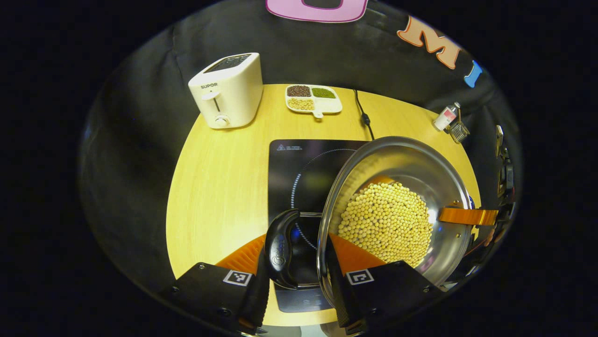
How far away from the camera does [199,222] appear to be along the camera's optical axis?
226mm

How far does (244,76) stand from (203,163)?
8.86 inches

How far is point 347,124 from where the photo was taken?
1.138 ft

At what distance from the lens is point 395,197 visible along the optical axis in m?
0.190

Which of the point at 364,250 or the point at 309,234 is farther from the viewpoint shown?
the point at 309,234

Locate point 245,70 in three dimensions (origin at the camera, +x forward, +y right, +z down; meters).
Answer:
(0.215, -0.111, -0.231)

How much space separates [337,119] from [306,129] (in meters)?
0.091

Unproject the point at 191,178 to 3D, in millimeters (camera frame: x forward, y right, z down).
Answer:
(262, -239, 14)

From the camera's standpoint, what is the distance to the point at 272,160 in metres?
0.252

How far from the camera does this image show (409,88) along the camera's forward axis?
1.206 feet

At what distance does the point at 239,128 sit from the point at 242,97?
0.095m

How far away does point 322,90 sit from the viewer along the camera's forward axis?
0.390 metres

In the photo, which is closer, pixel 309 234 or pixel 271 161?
pixel 309 234

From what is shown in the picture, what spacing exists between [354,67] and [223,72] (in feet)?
1.226

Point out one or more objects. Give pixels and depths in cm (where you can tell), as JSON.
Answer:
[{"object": "steel pot", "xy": [401, 159], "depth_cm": 17.1}, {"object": "wire holder", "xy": [459, 131]}, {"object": "white toaster", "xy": [228, 91], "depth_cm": 22.3}, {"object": "black induction cooktop", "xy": [299, 169]}, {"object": "small bottle", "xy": [445, 117]}]

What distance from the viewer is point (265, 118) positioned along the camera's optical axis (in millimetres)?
341

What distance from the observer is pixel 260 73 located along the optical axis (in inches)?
12.83

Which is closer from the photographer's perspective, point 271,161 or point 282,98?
point 271,161
